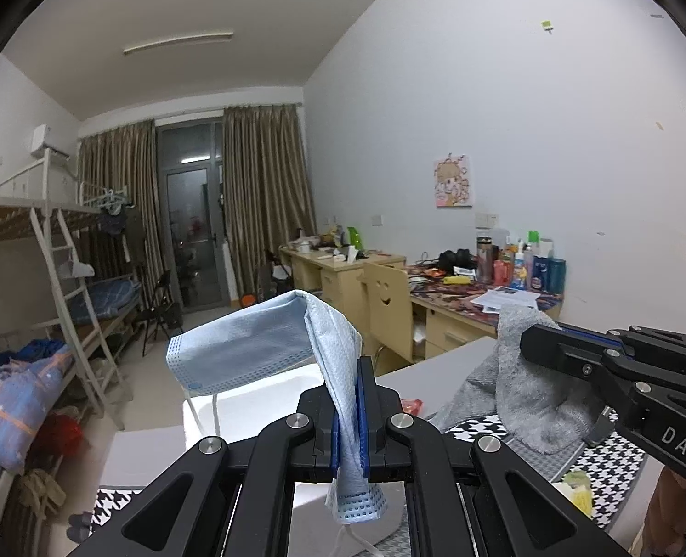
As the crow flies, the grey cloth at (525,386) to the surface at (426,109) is 1.92 m.
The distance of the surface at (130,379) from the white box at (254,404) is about 2.41 m.
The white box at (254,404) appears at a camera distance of 0.29 m.
